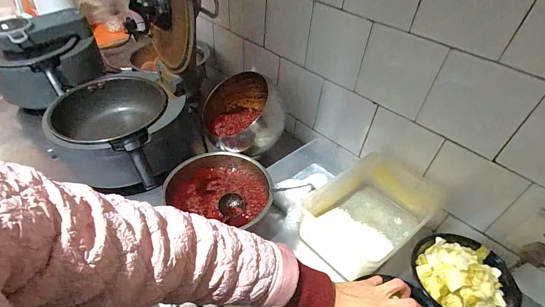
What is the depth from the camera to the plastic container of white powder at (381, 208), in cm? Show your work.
Opposite edges: (319, 257), (409, 167)
Real span parallel to the image plane ≈ 28.1 cm
Apparent span = √((409 - 319)² + (257 - 167)²) = 127 px
Focal length ≈ 310 px
Depth = focal length × real span / apparent span = 310 × 28.1 / 127 = 68.6 cm
